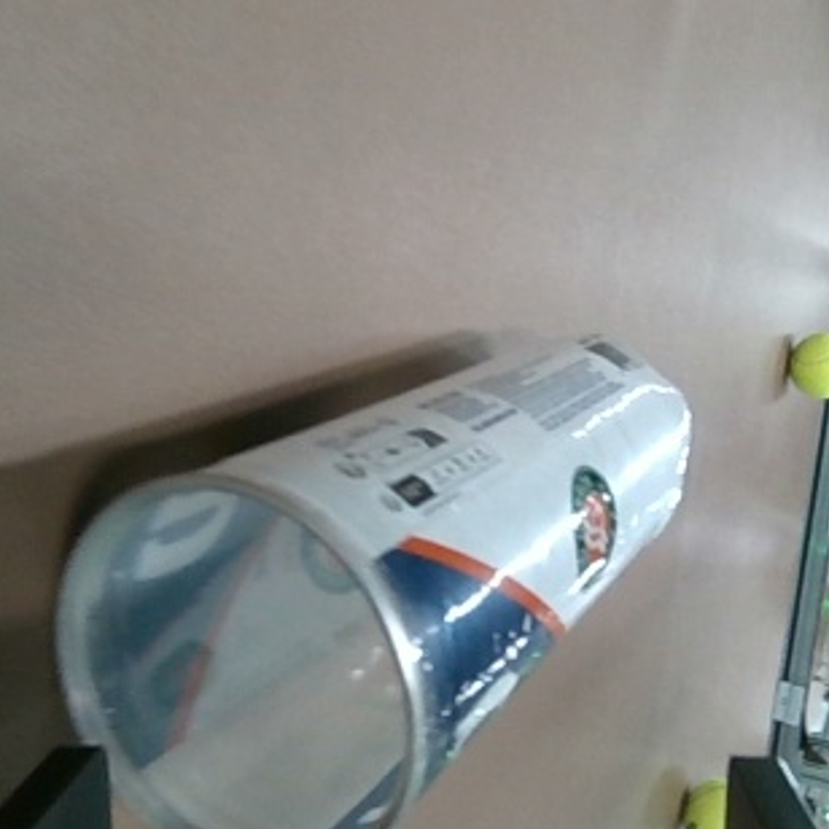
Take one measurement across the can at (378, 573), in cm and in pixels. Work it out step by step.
True span ≈ 7.1 cm
Endpoints: (245, 453), (510, 693)
Apparent span = sqrt((510 - 245)^2 + (693 - 453)^2) = 358 px
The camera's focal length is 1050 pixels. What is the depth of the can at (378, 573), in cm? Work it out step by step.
Distance from the camera = focal length * true span / apparent span = 1050 * 7.1 / 358 = 20.8 cm
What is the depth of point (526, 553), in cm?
21.8
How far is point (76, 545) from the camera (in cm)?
19.1
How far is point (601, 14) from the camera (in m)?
0.416
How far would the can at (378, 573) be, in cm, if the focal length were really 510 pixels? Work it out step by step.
Distance from the camera = focal length * true span / apparent span = 510 * 7.1 / 358 = 10.1 cm
